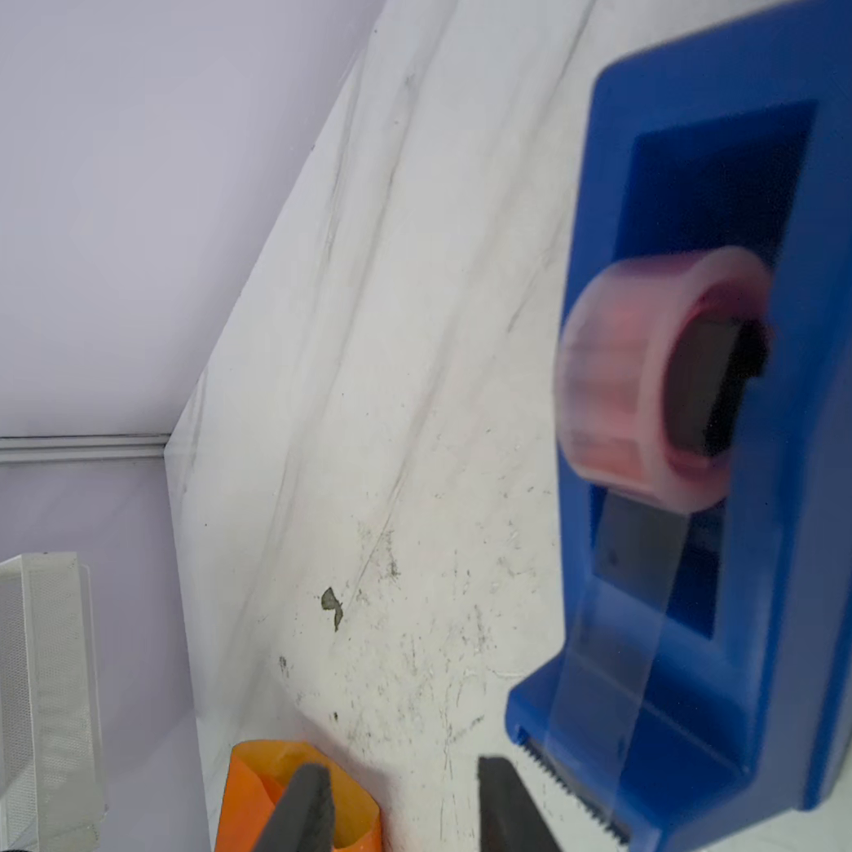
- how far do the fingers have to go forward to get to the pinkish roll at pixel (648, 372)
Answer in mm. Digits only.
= 26
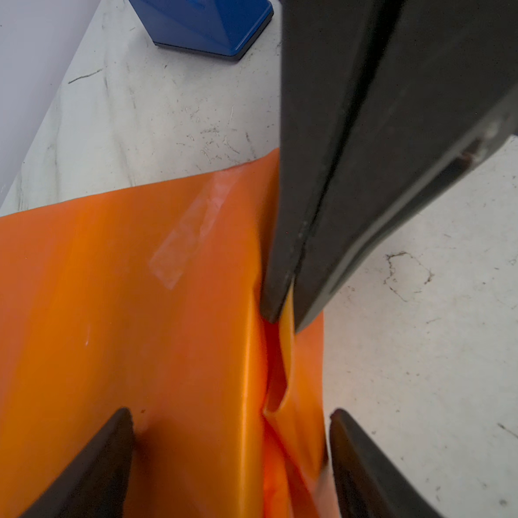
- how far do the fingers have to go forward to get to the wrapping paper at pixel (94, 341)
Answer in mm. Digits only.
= 32
